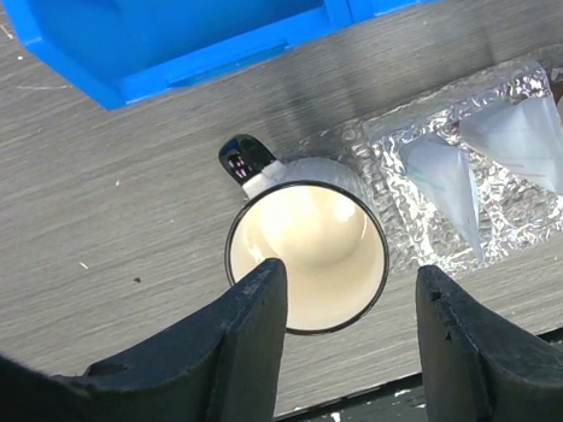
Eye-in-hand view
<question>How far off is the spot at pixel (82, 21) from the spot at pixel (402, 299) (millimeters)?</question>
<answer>277 millimeters</answer>
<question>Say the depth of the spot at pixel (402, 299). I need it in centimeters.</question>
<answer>Roughly 39.0 centimeters.</answer>
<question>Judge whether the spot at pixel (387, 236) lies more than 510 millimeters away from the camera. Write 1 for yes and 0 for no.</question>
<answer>0</answer>
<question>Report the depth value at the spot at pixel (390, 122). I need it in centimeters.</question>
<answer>Its depth is about 29.7 centimeters.</answer>
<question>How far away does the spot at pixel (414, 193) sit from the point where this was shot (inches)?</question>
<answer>Its depth is about 10.9 inches.</answer>
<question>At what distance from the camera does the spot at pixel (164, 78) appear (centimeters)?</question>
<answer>Approximately 31.2 centimeters.</answer>
